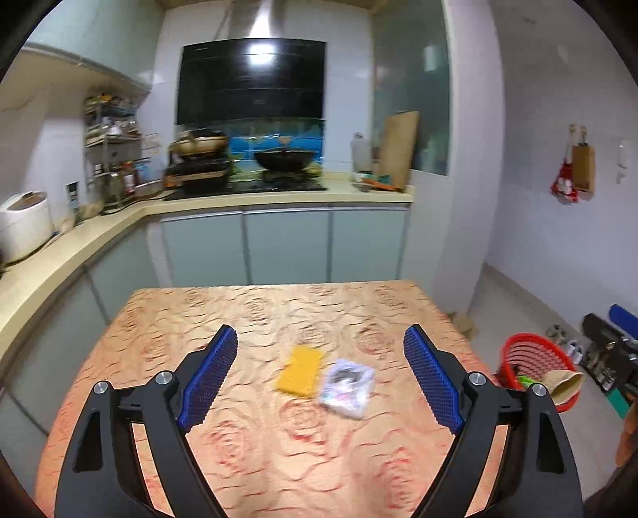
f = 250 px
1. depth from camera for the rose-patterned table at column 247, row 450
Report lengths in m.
0.198
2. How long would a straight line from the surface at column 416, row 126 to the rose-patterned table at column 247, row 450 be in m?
1.217
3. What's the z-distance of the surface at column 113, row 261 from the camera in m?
0.584
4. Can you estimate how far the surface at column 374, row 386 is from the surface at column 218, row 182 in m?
1.065
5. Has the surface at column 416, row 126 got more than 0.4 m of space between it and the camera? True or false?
True
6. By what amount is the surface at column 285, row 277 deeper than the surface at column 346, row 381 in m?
0.832
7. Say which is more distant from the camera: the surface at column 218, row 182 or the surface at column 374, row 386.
surface at column 218, row 182
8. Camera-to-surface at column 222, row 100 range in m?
1.038
